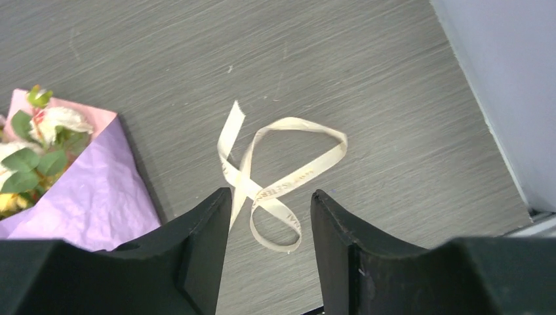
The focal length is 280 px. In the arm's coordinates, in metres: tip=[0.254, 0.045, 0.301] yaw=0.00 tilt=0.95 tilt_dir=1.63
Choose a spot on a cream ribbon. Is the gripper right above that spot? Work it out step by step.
Cream ribbon: pixel (265, 195)
Spot straight below the gripper: (286, 186)
Error right in the picture ≈ -0.033 m
Error up in the picture ≈ -0.014 m
Picture right, in the arm's axes = (cos(yaw), sin(yaw)) = (cos(0.00), sin(0.00)) = (1.000, 0.000)
Picture up, in the arm's axes = (-sin(yaw), cos(yaw)) = (0.000, 1.000)
Move = error right × picture right + error up × picture up = -0.033 × (1.000, 0.000) + (-0.014) × (0.000, 1.000) = (-0.033, -0.014) m
Goal = tip + move = (0.254, 0.045) + (-0.033, -0.014) = (0.221, 0.031) m
Distance to move = √((-0.033)² + (-0.014)²) = 0.036 m
Lined up (within 0.02 m)? 0.036 ≥ 0.02, so no
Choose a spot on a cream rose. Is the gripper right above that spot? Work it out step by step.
Cream rose: pixel (54, 116)
Spot straight below the gripper: (286, 186)
Error right in the picture ≈ -0.328 m
Error up in the picture ≈ 0.099 m
Picture right, in the arm's axes = (cos(yaw), sin(yaw)) = (cos(0.00), sin(0.00)) = (1.000, 0.000)
Picture up, in the arm's axes = (-sin(yaw), cos(yaw)) = (0.000, 1.000)
Move = error right × picture right + error up × picture up = -0.328 × (1.000, 0.000) + 0.099 × (0.000, 1.000) = (-0.328, 0.099) m
Goal = tip + move = (0.254, 0.045) + (-0.328, 0.099) = (-0.074, 0.144) m
Distance to move = √((-0.328)² + 0.099²) = 0.343 m
Lined up (within 0.02 m)? 0.343 ≥ 0.02, so no
